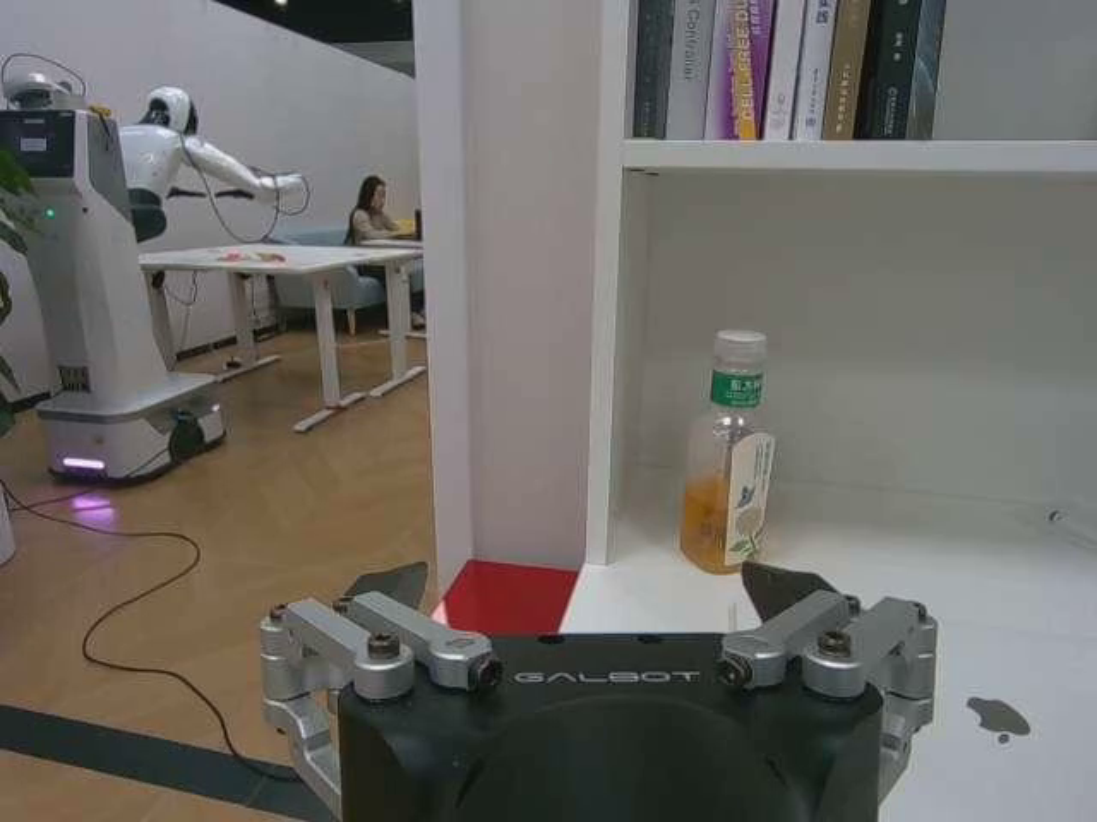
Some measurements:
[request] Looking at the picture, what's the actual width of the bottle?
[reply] approx. 6.7 cm
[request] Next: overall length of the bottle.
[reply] approx. 20.4 cm
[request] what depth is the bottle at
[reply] approx. 53.8 cm
